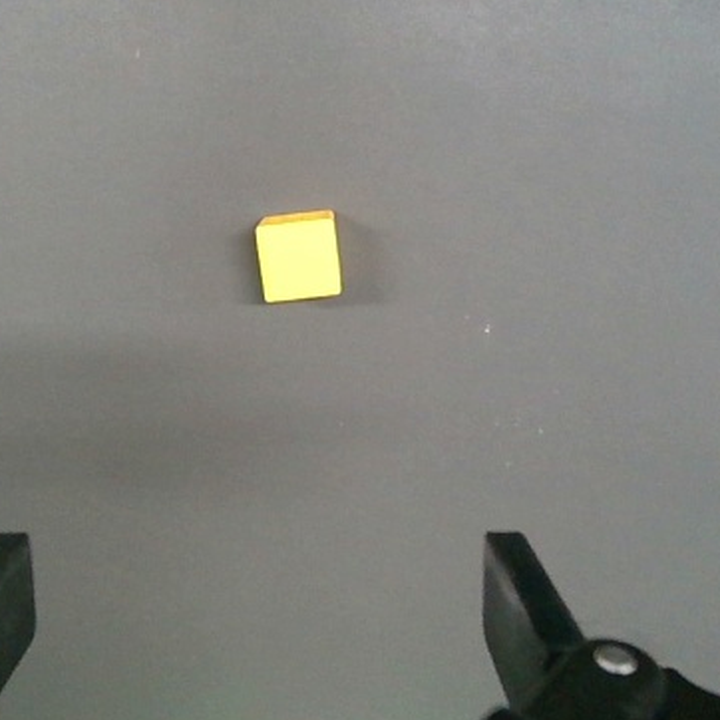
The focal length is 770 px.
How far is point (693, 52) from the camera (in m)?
0.508
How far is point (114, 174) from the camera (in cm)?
54.1
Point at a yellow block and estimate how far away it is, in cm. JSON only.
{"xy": [301, 257], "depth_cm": 49.8}
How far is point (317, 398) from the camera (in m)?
0.569
